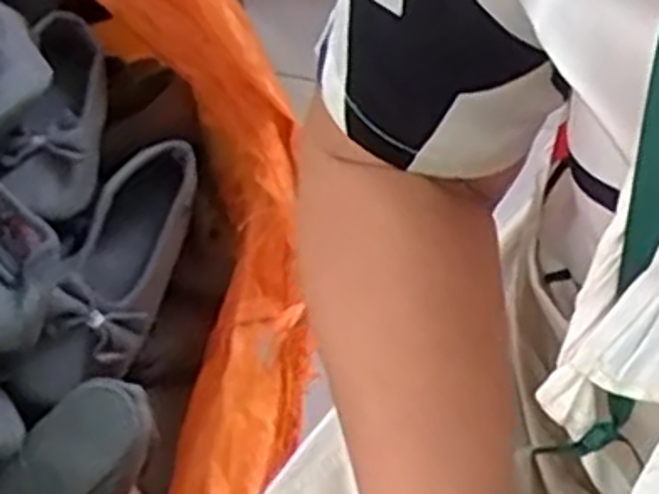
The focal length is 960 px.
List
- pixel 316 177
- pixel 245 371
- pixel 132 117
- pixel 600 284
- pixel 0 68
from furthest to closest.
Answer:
1. pixel 132 117
2. pixel 0 68
3. pixel 245 371
4. pixel 316 177
5. pixel 600 284

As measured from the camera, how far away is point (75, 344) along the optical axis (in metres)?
0.687

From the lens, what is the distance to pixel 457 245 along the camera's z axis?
34.9cm

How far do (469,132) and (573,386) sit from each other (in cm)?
11.1

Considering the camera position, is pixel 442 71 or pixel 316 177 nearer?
pixel 442 71

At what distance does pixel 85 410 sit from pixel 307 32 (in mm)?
925

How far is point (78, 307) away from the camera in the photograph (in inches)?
27.17

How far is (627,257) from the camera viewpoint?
0.235 meters

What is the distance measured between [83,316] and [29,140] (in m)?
0.167

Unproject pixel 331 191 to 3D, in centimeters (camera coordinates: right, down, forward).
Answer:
(0.1, -2.1, 36.7)

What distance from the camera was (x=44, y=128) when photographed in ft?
2.535

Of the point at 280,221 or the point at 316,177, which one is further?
the point at 280,221

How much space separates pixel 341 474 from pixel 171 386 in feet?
1.216

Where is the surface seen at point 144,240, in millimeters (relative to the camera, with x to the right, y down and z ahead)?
(-154, -6, 798)

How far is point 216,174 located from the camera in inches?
35.55

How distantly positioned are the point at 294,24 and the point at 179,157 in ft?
2.272

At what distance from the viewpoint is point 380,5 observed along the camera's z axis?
0.330 meters

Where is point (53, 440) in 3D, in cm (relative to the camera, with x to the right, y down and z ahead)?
(-19.2, 13.4, 66.1)

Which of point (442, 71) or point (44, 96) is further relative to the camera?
point (44, 96)

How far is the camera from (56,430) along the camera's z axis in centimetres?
66.3

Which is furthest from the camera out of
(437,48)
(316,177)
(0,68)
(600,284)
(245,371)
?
(0,68)

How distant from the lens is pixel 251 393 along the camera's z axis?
649 mm
